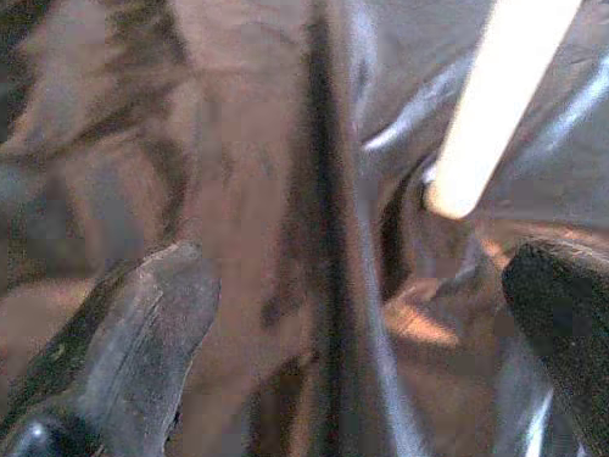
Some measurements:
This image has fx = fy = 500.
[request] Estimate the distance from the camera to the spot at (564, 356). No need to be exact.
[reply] approx. 3 inches
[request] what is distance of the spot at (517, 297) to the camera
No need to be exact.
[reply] approx. 4 inches
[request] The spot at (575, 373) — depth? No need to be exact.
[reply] approx. 3 inches
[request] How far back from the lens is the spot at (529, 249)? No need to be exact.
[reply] approx. 4 inches
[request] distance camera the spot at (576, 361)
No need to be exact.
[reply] approx. 3 inches
